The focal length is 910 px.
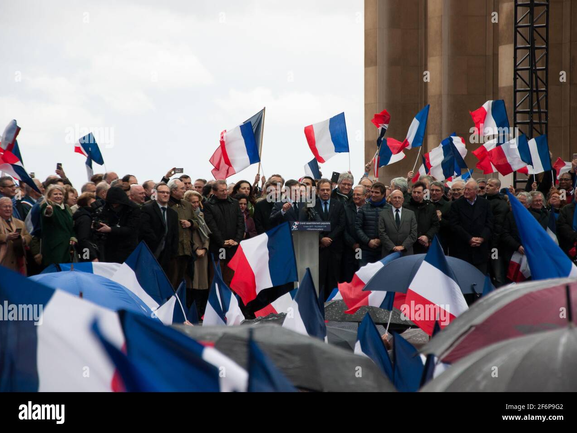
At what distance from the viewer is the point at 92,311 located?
3.21 meters

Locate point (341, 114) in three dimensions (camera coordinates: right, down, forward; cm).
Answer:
(92, -176, 1572)

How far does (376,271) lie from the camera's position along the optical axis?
29.4 feet

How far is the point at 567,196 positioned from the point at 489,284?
28.2ft

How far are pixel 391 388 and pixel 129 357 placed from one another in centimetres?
126

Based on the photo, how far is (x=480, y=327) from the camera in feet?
12.5

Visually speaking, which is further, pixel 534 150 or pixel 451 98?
pixel 451 98

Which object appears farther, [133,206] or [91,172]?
[91,172]

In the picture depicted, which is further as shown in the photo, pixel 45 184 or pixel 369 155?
pixel 369 155

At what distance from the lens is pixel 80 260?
11101mm

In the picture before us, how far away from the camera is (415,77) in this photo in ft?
107

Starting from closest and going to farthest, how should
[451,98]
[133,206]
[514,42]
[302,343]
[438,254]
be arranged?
[302,343] → [438,254] → [133,206] → [514,42] → [451,98]

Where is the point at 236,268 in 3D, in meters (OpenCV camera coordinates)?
(-0.54, 0.53, 9.34)

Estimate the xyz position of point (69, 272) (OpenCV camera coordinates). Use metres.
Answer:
(-1.73, 0.45, 7.20)

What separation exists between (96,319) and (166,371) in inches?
12.2

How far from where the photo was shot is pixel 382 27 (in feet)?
106

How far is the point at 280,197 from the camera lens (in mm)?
12758

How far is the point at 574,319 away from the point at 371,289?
453cm

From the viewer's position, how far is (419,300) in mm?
7173

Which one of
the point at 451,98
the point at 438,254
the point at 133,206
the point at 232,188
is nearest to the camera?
the point at 438,254

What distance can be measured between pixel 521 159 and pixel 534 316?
13.8 m

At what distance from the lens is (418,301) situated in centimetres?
718

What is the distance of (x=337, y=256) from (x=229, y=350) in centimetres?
902
